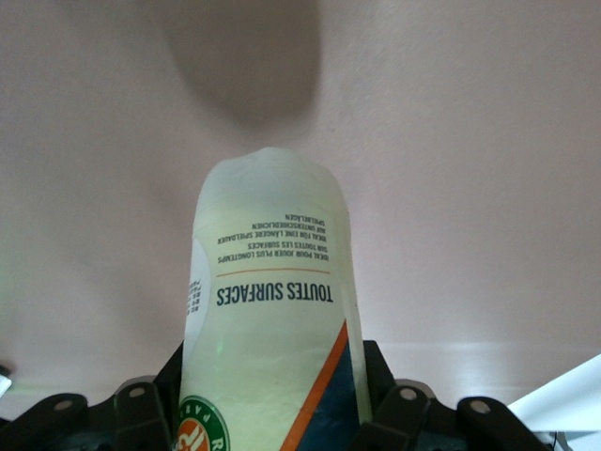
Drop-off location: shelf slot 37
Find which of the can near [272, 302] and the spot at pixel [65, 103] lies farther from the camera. The spot at pixel [65, 103]
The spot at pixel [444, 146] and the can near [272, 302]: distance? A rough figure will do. 7 inches
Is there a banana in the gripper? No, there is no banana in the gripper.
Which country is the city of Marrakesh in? Marrakesh is in Morocco.
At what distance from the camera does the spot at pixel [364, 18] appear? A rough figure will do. 7 inches
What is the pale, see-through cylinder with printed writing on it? A tennis ball tube
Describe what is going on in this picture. A translucent, pale yellow-green container with printed text is held between the black jaws of a gripper. The text appears upside down. Behind it is a plain, pale surface with a soft shadow near the top.
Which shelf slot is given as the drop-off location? Shelf slot 37
